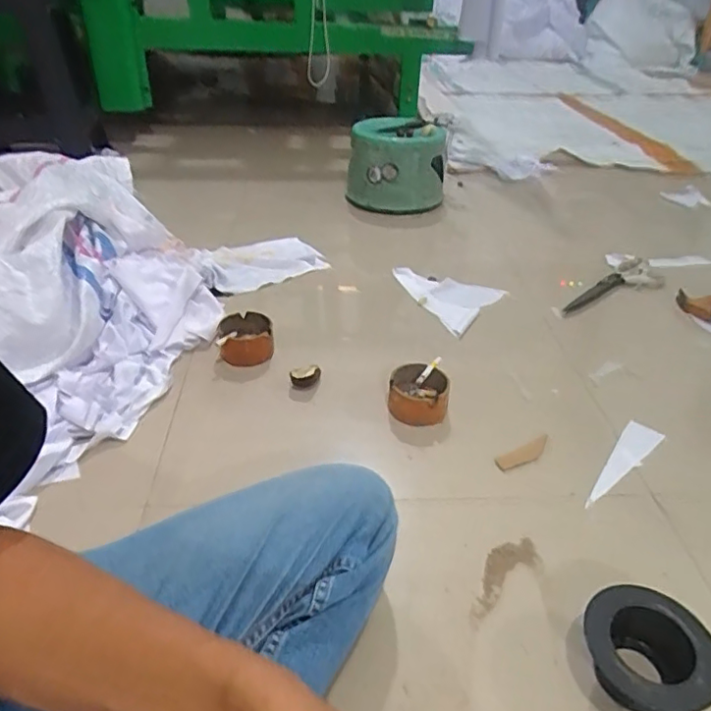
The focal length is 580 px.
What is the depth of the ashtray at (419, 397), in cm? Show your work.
Edges: (418, 363), (418, 426)
True size ≈ 8.8 cm
Apparent size = 426 - 363 = 63 px
Distance from the camera = focal length × true size / apparent size = 580 × 8.8 / 63 = 81.0 cm
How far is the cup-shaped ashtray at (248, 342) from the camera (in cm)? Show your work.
Edges: (216, 339), (273, 339)
True size ≈ 8.9 cm
Apparent size = 273 - 216 = 57 px
Distance from the camera = focal length × true size / apparent size = 580 × 8.9 / 57 = 90.6 cm
